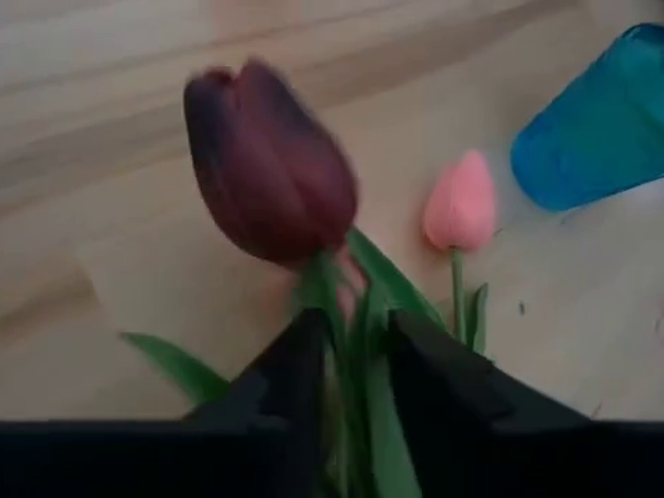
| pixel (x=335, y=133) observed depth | 0.227 metres. |
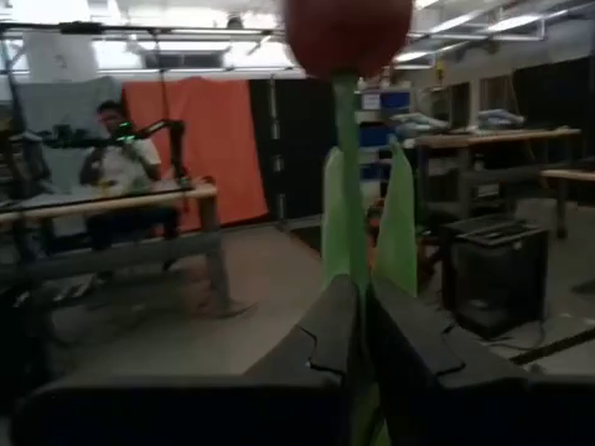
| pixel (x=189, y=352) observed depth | 2.197 metres. |
